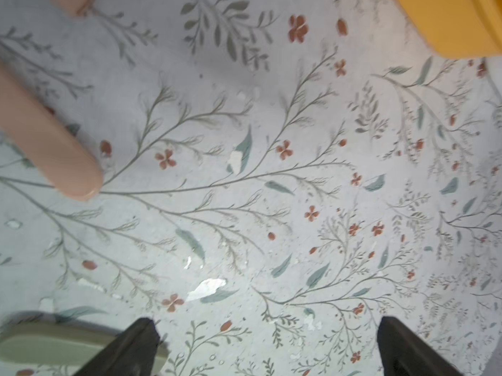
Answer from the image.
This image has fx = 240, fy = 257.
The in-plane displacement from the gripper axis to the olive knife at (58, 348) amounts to 13.8 cm to the left and 6.4 cm down.
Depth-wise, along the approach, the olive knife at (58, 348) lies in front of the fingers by 3.4 cm.
